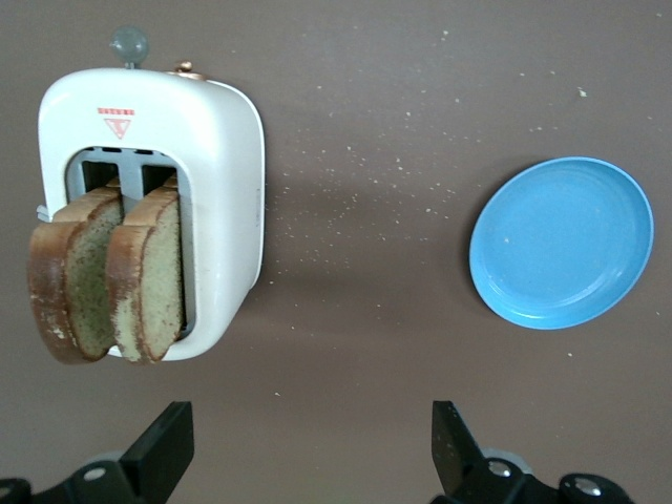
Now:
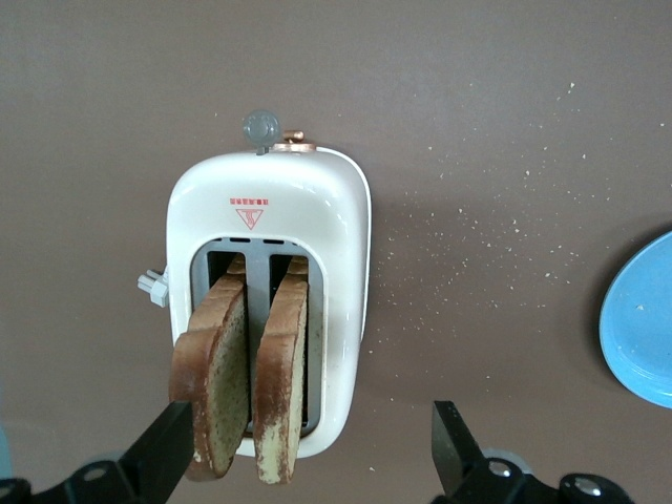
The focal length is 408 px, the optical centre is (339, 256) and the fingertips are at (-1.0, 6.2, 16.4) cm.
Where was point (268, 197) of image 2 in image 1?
[134, 108]
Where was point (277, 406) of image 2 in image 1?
[127, 282]
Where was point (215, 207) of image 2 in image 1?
[84, 116]
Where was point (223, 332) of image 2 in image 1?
[88, 227]
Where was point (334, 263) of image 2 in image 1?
[200, 172]
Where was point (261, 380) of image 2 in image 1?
[113, 260]
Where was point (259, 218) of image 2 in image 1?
[128, 129]
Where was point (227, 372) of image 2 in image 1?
[97, 267]
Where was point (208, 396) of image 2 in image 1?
[68, 277]
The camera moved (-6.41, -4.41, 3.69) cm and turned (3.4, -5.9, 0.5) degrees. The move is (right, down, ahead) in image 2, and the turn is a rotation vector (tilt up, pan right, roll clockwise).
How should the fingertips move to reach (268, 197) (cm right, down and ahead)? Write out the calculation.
Match in image 1: (134, 108)
Lens distortion: small
Without the rotation = (134, 108) rotated by (-3.4, 5.9, -0.5) degrees = (186, 142)
Disparity in x = 186 - 268 = -82 px
Pixels from centre = 186 - 339 = -153 px
Depth = (focal length * move right - pixels from centre * move ahead) / disparity = (408 * (-6.41) - (-153) * 3.69) / (-82) = (-2615.28 - (-564.57)) / (-82) = -2050.71 / (-82) = 25.0 cm
Right of the camera = (x - centre x) * depth / focal length = (268 - 339) * 25.0 / 408 = -4.4 cm
Down from the camera = (y - centre y) * depth / focal length = (197 - 256) * 25.0 / 408 = -3.6 cm
From the fingertips = (right, down, depth) - fingertips = (-4.4, -3.6, 25.0) - (-1.0, 6.2, 16.4) = (-3.4, -9.8, 8.6) cm
Between the fingers? no
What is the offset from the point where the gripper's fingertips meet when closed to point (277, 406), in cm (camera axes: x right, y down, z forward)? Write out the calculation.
Match in image 1: (127, 282)
Lens distortion: small
Without the rotation = (127, 282) rotated by (-3.4, 5.9, -0.5) degrees = (177, 306)
Disparity in x = 177 - 277 = -100 px
Pixels from centre = 177 - 339 = -162 px
Depth = (focal length * move right - pixels from centre * move ahead) / disparity = (408 * (-6.41) - (-162) * 3.69) / (-100) = (-2615.28 - (-597.78)) / (-100) = -2017.5 / (-100) = 20.2 cm
Right of the camera = (x - centre x) * depth / focal length = (277 - 339) * 20.2 / 408 = -3.1 cm
Down from the camera = (y - centre y) * depth / focal length = (406 - 256) * 20.2 / 408 = 7.4 cm
From the fingertips = (right, down, depth) - fingertips = (-3.1, 7.4, 20.2) - (-1.0, 6.2, 16.4) = (-2.1, 1.2, 3.8) cm
Between the fingers? no
